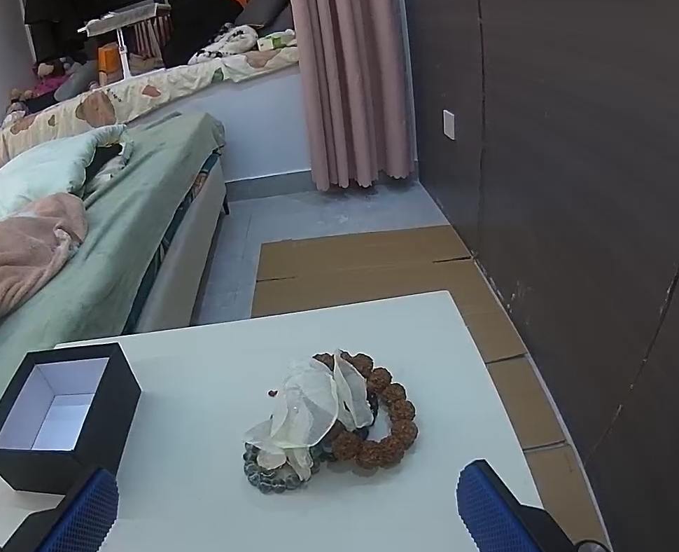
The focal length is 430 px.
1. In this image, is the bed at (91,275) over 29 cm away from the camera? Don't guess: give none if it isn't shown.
Yes
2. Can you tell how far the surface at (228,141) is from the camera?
About 177 cm
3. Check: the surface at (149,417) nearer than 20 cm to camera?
No
